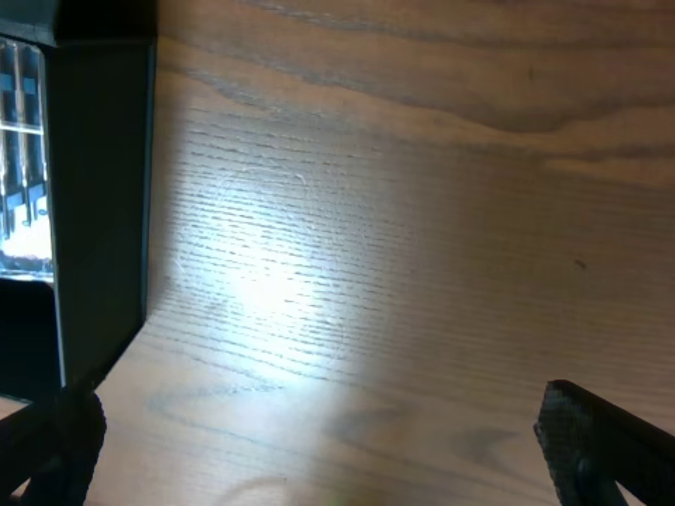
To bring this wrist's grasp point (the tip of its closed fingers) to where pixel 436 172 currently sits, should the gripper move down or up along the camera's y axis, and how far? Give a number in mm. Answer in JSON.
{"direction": "up", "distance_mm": 76}

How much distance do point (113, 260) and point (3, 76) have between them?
0.10 meters

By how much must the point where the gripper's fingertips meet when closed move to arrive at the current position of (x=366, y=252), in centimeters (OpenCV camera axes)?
(2.1, -3.5, 16.7)

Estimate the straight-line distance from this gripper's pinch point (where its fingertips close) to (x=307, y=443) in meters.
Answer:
0.27

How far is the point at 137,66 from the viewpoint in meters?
0.21

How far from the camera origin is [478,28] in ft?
0.68

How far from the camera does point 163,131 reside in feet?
0.79

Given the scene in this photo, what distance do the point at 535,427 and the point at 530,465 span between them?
3.8cm

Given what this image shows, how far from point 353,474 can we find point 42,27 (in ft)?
1.10

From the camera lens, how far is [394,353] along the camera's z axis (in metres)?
0.29

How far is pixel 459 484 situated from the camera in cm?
34.3

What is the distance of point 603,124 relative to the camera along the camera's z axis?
0.723 ft

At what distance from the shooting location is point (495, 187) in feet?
0.78

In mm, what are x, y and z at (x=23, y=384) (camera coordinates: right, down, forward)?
(-168, 70, 235)

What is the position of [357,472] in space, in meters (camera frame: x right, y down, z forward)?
(0.015, 0.167, 0.348)

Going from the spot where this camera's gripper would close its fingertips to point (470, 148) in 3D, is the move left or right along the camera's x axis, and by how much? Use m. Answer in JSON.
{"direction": "right", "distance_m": 0.071}

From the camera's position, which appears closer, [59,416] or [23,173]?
[59,416]

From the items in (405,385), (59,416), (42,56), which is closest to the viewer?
(59,416)

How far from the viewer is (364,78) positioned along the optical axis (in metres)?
0.22

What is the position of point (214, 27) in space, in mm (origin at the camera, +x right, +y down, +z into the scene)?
(-59, -108, 214)

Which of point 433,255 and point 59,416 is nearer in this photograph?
point 59,416

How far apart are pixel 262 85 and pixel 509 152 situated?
0.13 metres

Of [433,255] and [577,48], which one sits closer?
[577,48]

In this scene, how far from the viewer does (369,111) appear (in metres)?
0.23

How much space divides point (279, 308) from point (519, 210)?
150 millimetres

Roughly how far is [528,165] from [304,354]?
175 millimetres

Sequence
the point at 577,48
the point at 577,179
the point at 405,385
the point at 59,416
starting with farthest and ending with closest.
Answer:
the point at 405,385 > the point at 577,179 > the point at 577,48 > the point at 59,416
